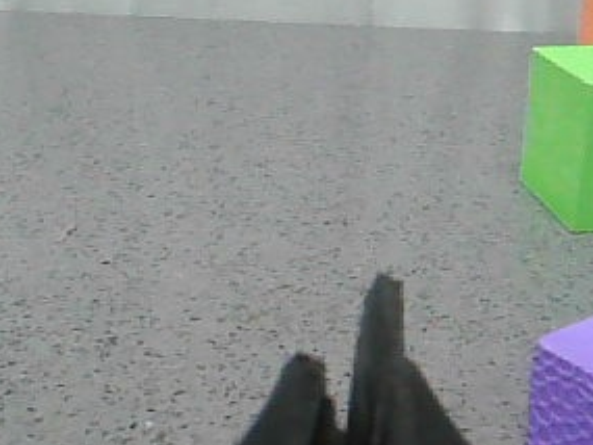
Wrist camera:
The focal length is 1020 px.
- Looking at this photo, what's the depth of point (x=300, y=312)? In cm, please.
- It's roughly 34.0 cm from the lens.
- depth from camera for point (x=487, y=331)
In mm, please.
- I'd estimate 328 mm.
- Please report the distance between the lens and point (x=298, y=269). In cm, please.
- The camera is 37.2 cm from point (x=298, y=269).
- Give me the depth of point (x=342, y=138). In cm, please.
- 50.9 cm.
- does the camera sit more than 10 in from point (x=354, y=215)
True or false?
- True.
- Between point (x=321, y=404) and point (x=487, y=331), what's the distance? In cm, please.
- Roughly 22.7 cm.
